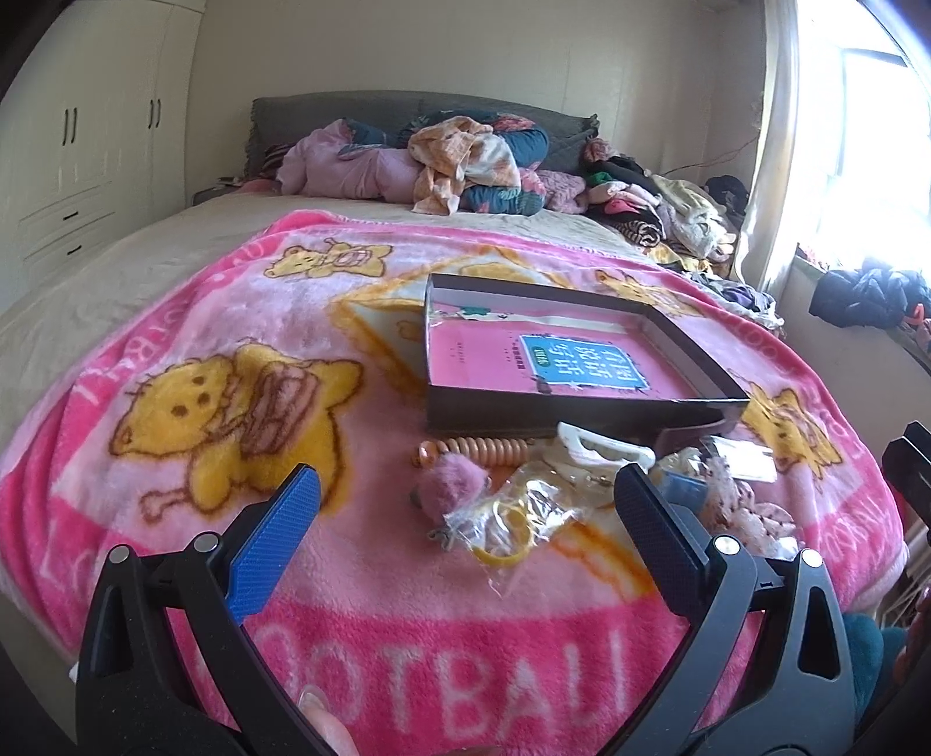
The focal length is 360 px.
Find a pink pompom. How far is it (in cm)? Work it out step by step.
Pixel: (451, 483)
Edge pixels: (432, 462), (466, 505)
Span in pixels = √((466 - 432)² + (505 - 462)²) = 55 px
True span ≈ 2.8 cm
Depth = focal length × true span / span in pixels = 360 × 2.8 / 55 = 18.3 cm
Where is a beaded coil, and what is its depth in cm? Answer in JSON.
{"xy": [483, 449], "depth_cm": 21.8}
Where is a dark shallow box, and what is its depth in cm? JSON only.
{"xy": [559, 416], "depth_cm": 23.5}
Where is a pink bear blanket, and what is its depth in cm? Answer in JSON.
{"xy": [204, 407], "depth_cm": 22.2}
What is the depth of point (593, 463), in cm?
20.2
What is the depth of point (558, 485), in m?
0.202
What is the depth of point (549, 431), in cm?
24.3
